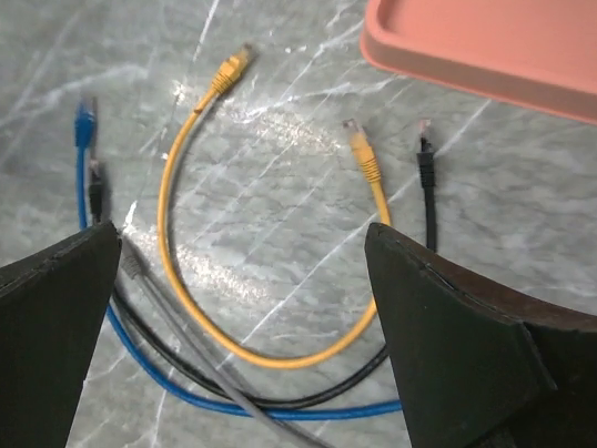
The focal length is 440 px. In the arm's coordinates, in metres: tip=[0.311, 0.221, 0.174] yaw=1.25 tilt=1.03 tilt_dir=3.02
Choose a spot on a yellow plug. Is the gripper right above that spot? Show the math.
Yellow plug: at (231, 70)
Going straight down, the gripper lands at: (322, 232)
Gap right in the picture ≈ -0.060 m
Gap up in the picture ≈ 0.115 m
Picture right, in the arm's axes = (cos(yaw), sin(yaw)) = (cos(1.25), sin(1.25)) = (0.315, 0.949)
Picture up, in the arm's axes = (-sin(yaw), cos(yaw)) = (-0.949, 0.315)
Move = gap right · picture right + gap up · picture up = -0.060 · (0.315, 0.949) + 0.115 · (-0.949, 0.315) = (-0.128, -0.021) m
New position = tip + move = (0.311, 0.221) + (-0.128, -0.021) = (0.183, 0.200) m
Length of the move = √((-0.128)² + (-0.021)²) = 0.130 m
Lined up (within 0.02 m)? 0.130 ≥ 0.02, so no
